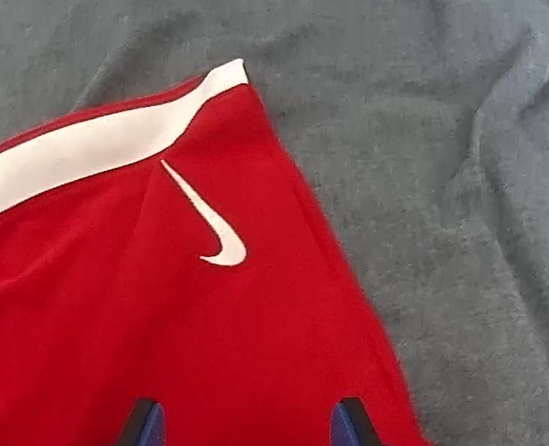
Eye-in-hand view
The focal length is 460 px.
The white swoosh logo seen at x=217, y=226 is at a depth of 7 inches.
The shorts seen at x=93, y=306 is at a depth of 6 inches.
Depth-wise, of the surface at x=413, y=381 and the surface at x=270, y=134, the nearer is the surface at x=413, y=381.
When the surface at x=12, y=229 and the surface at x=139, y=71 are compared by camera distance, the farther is the surface at x=139, y=71.
